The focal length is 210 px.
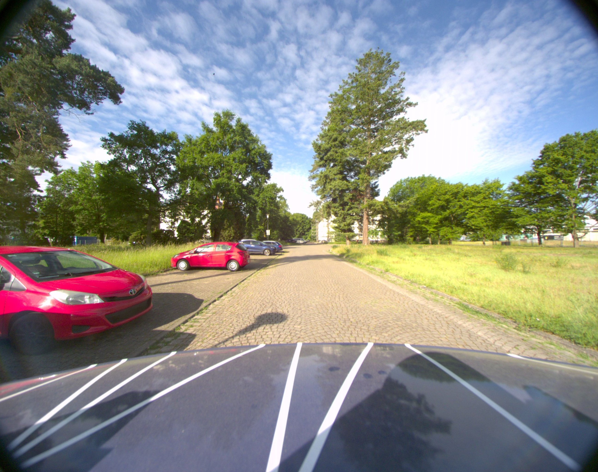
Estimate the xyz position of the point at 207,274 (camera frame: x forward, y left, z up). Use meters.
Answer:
(10.34, 4.56, -1.78)

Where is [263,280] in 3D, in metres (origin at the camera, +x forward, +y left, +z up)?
(8.87, 1.55, -1.77)

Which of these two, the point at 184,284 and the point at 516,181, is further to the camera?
the point at 516,181

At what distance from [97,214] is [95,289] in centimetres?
5351

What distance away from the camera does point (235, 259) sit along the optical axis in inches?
412

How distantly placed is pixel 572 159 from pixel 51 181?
70.7 metres

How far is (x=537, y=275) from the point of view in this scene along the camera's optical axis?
874 centimetres

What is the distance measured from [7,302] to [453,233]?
42914 mm

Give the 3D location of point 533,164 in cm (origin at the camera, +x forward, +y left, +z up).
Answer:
(2342, -2606, 818)

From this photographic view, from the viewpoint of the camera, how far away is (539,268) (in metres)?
10.3

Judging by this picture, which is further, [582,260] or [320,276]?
[582,260]

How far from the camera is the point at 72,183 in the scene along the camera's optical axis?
39.2m

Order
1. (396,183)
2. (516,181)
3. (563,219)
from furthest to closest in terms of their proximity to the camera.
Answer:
(396,183), (516,181), (563,219)

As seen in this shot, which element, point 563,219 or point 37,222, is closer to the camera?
point 563,219

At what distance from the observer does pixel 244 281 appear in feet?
28.6

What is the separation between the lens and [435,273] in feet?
28.4

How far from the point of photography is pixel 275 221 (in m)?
75.0

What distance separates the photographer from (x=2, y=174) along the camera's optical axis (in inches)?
577

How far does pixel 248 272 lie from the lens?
1085 centimetres

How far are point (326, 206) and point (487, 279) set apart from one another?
25708mm

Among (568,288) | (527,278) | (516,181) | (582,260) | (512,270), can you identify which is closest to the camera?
(568,288)

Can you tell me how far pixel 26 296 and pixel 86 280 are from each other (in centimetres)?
94

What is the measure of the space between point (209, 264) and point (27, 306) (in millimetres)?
7582
